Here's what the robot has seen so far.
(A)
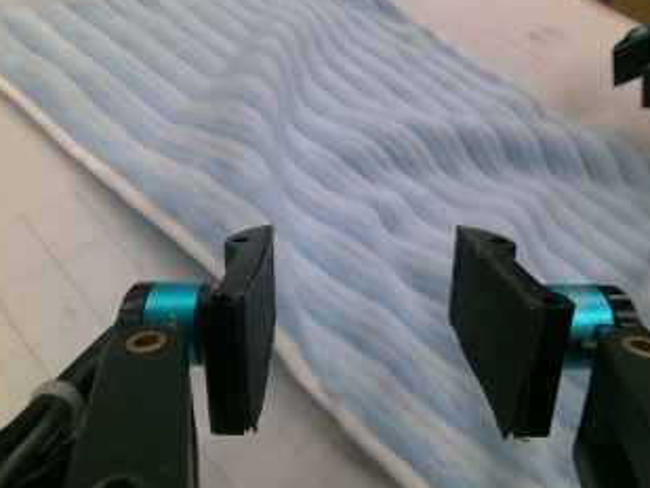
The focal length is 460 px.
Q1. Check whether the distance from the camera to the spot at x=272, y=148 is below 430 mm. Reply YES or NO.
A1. YES.

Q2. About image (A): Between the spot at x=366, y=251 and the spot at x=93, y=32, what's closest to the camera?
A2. spot at x=366, y=251

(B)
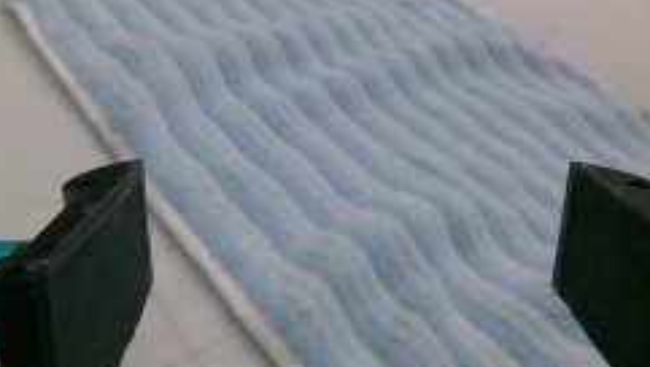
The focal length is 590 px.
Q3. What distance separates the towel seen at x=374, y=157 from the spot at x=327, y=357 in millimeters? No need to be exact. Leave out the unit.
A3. 100

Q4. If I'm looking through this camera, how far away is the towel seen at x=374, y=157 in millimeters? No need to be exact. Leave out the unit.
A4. 245

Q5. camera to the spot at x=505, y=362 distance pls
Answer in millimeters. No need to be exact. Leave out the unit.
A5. 181

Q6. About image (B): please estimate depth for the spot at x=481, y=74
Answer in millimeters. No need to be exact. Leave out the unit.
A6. 321

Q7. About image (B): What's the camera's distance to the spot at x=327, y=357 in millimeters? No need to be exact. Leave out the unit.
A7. 168

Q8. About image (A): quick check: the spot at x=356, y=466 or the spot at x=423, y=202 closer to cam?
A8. spot at x=356, y=466

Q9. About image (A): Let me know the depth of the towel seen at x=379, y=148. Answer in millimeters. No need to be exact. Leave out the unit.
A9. 228

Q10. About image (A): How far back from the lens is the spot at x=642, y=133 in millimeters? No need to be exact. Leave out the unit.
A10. 316

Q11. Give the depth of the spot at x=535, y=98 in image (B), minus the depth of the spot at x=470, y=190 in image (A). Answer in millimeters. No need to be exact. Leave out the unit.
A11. 84

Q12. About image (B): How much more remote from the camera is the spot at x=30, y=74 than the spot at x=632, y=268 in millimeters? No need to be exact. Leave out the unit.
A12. 148

